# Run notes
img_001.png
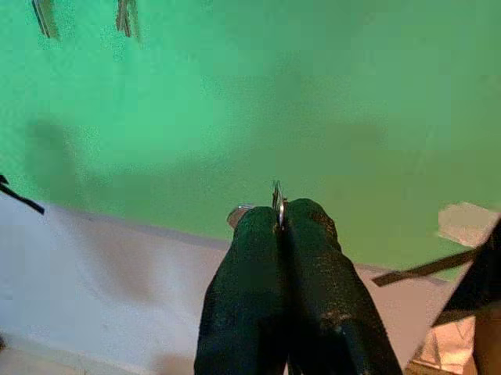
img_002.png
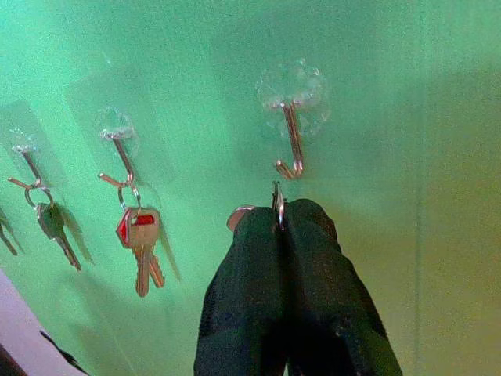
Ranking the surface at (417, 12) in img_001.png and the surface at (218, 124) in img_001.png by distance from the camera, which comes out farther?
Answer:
The surface at (218, 124) in img_001.png
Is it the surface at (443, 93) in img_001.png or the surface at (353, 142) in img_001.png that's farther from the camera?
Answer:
The surface at (353, 142) in img_001.png
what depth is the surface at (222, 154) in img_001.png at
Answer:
286 mm
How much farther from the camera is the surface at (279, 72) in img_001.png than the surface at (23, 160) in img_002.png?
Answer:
43 mm
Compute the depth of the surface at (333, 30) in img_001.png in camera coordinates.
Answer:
205 mm
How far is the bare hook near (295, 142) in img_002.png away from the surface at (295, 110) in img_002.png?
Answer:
10 mm
